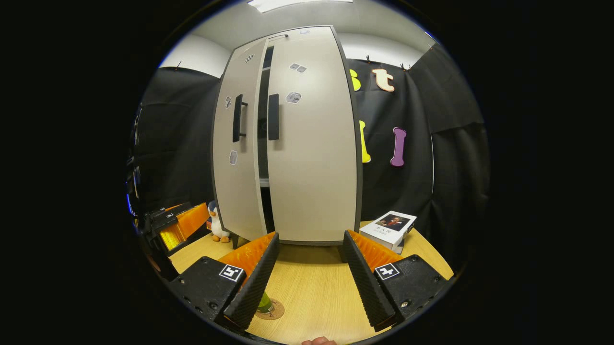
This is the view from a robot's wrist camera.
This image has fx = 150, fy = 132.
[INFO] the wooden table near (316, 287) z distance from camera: 0.30m
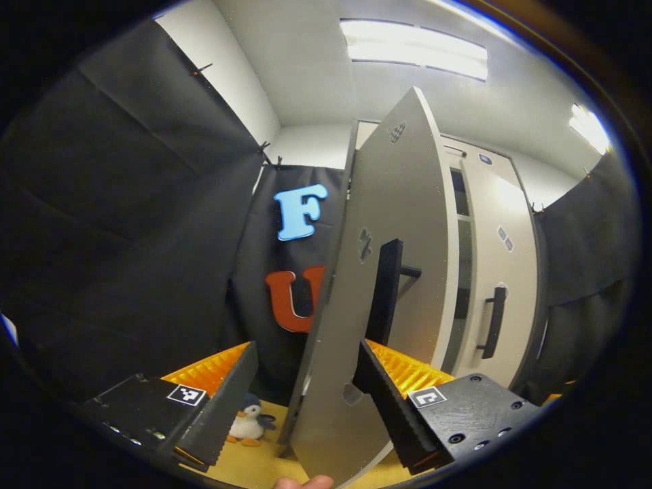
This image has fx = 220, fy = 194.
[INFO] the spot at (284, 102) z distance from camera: 1.65m
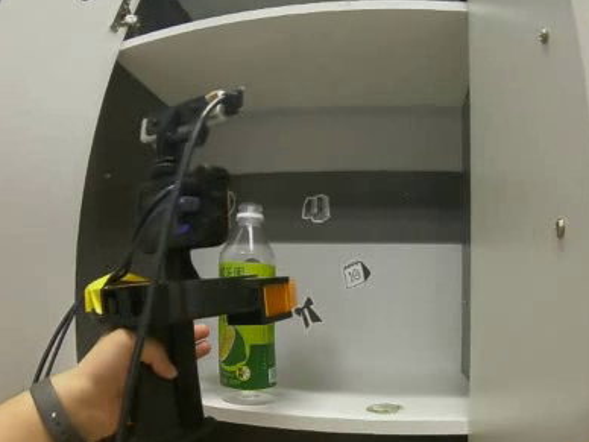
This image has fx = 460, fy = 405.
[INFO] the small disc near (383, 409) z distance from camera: 0.42m
